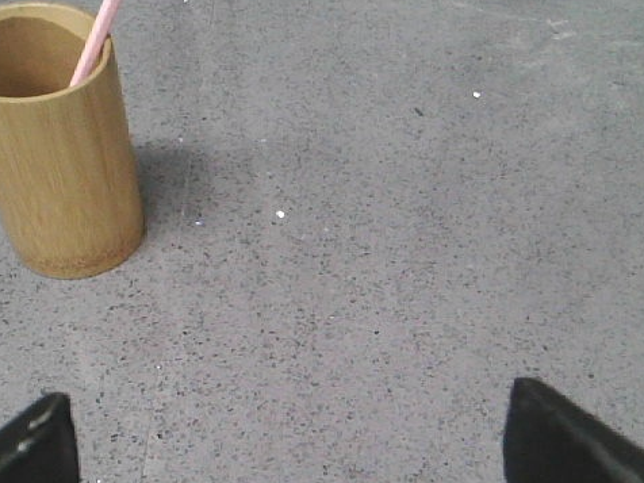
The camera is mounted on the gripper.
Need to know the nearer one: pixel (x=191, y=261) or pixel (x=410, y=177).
Pixel (x=191, y=261).
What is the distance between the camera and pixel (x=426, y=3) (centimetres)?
62.6 cm.
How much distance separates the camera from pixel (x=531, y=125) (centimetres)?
52.3 cm.
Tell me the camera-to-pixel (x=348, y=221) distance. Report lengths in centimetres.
43.8 cm.
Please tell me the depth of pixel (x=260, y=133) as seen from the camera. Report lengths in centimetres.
48.6 cm.
